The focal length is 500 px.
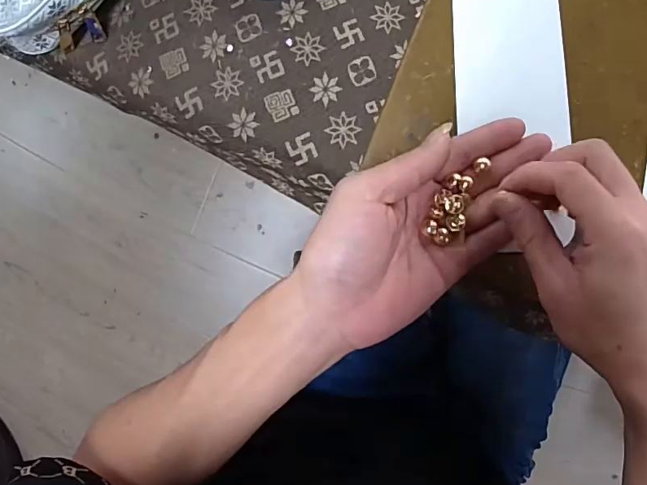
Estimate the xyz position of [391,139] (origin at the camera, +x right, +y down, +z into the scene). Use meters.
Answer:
(0.046, -0.071, 0.337)

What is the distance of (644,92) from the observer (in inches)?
12.67

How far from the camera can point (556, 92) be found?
324 millimetres

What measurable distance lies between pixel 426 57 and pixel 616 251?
194 mm

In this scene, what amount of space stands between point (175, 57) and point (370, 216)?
0.210 m

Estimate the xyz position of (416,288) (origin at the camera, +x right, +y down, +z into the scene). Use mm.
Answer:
(53, 27, 285)

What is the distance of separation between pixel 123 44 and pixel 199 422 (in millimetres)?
285

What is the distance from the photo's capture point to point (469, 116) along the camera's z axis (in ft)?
1.086

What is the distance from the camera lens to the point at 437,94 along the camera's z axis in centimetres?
33.4

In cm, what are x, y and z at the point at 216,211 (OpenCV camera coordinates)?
(-23.7, -6.5, 108.8)

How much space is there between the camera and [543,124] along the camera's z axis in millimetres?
326

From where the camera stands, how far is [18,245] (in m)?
1.124

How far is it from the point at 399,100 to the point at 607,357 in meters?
0.217

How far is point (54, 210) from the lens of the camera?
1.121m

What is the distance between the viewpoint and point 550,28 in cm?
32.2

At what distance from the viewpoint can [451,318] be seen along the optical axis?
0.451 meters
